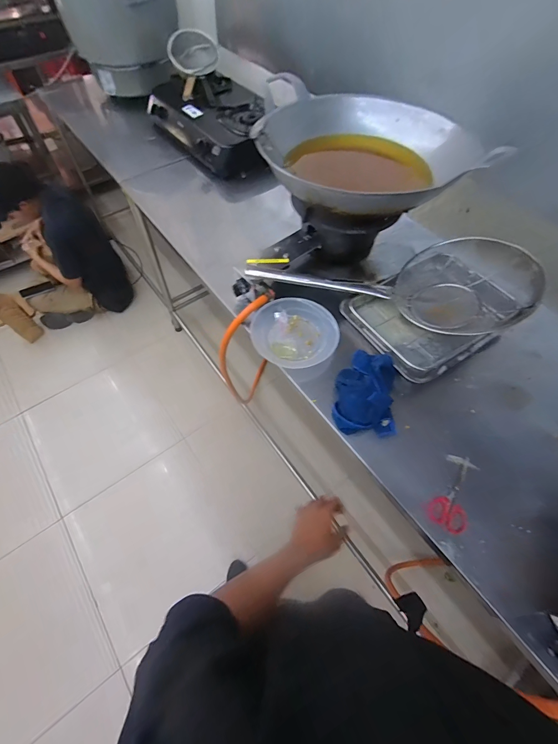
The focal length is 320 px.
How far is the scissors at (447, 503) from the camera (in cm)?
63.1
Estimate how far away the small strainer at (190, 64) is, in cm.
126.3
